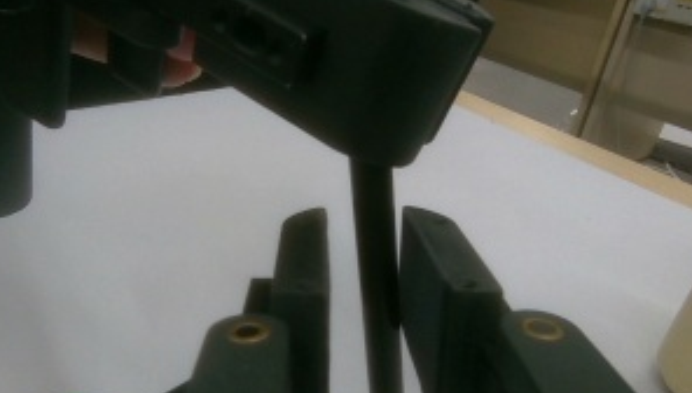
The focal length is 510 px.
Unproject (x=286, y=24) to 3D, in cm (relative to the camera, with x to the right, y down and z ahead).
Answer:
(-0.8, -2.4, 7.1)

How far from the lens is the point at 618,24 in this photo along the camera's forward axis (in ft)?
4.755

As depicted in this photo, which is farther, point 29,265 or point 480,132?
point 480,132

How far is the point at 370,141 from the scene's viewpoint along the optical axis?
0.075 metres

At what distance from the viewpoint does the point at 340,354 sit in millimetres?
237

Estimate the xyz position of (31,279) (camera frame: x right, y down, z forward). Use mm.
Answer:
(-168, 44, 259)

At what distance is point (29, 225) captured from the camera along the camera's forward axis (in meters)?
0.300

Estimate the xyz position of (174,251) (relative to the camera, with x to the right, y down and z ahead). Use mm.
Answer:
(-101, 32, 291)

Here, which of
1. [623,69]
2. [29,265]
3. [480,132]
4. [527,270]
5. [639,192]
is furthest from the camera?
[623,69]

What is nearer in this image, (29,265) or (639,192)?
(29,265)

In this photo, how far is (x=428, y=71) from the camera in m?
0.070

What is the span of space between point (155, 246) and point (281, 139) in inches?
6.77

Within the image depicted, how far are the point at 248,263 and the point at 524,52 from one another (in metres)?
1.635

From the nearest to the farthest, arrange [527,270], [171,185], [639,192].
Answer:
[527,270], [171,185], [639,192]

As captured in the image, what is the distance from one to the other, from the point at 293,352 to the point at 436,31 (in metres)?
0.049

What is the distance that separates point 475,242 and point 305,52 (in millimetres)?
277

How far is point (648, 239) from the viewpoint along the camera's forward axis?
0.349 m

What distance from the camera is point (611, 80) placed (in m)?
1.529

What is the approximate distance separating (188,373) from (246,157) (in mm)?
213

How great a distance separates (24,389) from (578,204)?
14.27 inches

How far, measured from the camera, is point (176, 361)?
0.224 meters

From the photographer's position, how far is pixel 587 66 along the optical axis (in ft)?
5.125

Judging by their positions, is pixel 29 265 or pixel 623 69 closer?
pixel 29 265
